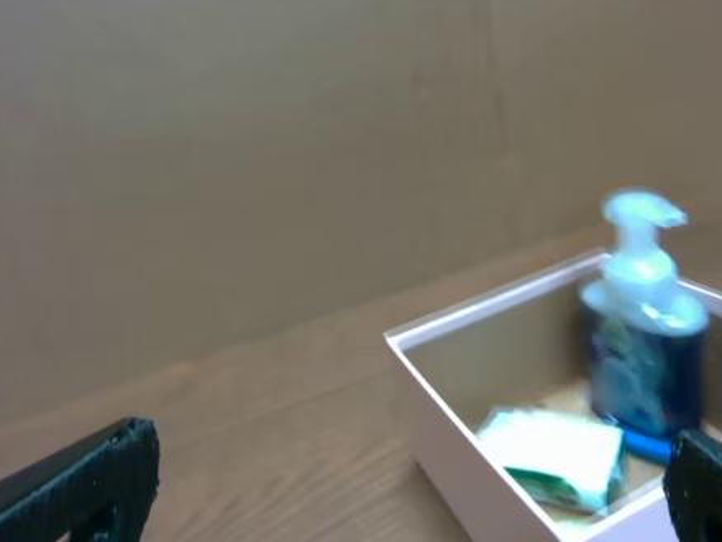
After a 12cm push forward along its pointing axis, is the end effector still shy of the bottle?
yep
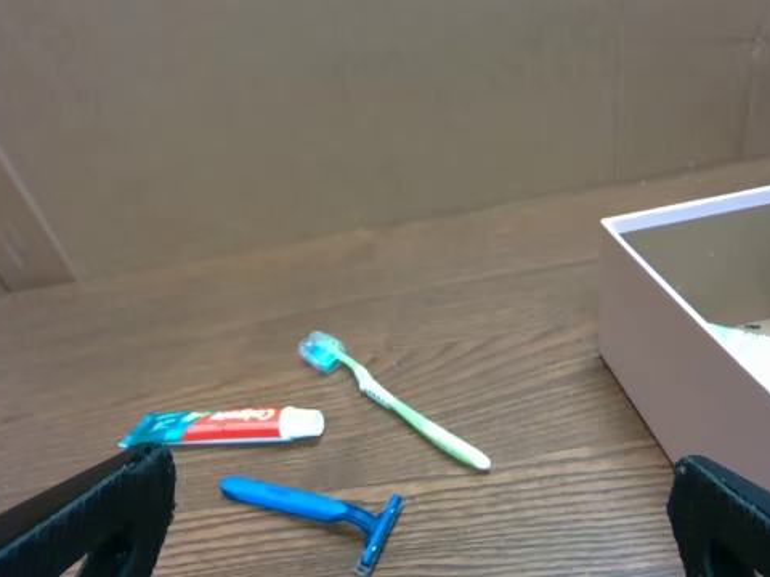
After a 20cm push forward along its pointing axis, is the end effector still shy of the blue razor?
nope
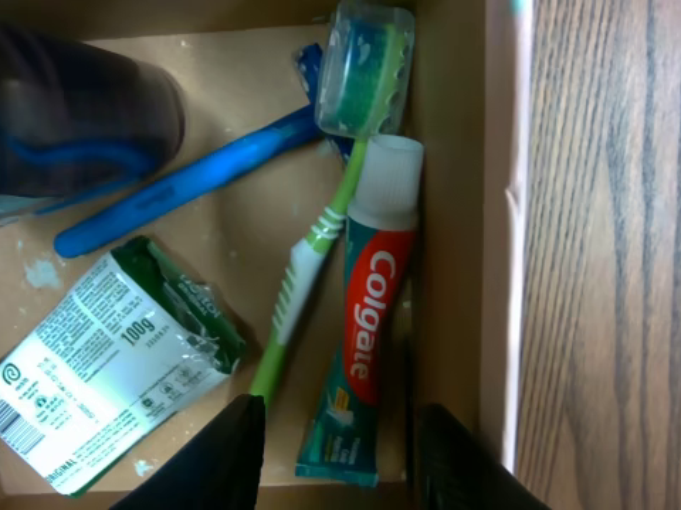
After a 20cm push forward along its pointing axis, is the end effector still shy of the container near column 230, row 234?
nope
